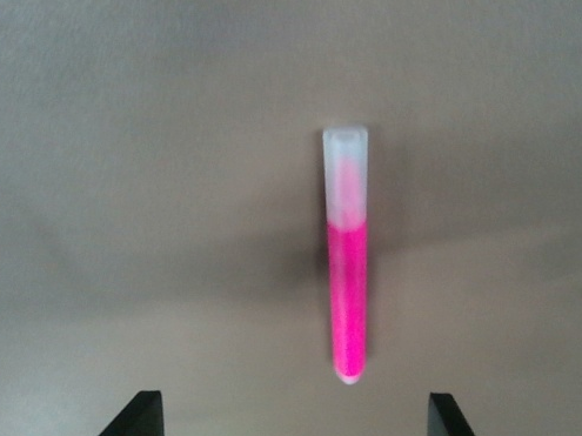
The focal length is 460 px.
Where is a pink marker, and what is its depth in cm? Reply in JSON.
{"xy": [346, 143], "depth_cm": 15.9}
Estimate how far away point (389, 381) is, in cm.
25.2
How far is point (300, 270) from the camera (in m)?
0.203
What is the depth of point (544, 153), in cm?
16.6
